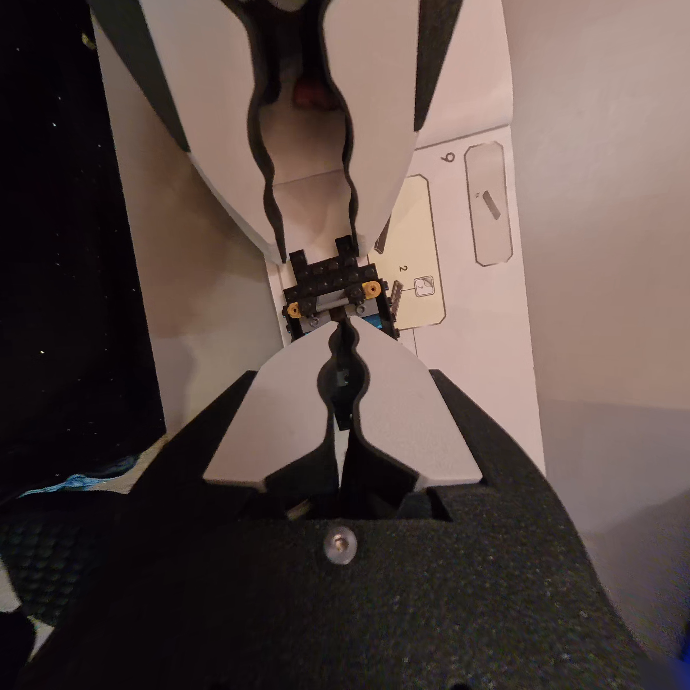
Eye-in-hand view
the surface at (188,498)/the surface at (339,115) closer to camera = the surface at (188,498)
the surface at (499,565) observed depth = 47 millimetres
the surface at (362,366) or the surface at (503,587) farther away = the surface at (362,366)
